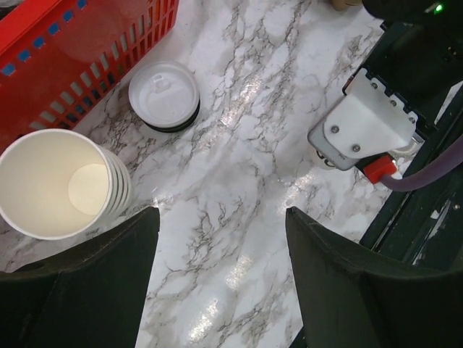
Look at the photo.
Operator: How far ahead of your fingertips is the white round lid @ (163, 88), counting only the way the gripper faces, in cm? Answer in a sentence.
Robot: The remaining forward travel before the fingers are even with the white round lid @ (163, 88) is 26.3 cm.
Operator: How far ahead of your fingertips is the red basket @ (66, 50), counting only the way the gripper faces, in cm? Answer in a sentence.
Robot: The remaining forward travel before the fingers are even with the red basket @ (66, 50) is 17.0 cm.
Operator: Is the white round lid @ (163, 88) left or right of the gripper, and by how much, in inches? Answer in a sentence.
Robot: The side-to-side move that centers the gripper on the white round lid @ (163, 88) is 3.6 in left.
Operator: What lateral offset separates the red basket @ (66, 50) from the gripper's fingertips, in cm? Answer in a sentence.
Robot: The side-to-side move that centers the gripper on the red basket @ (66, 50) is 14.4 cm left.
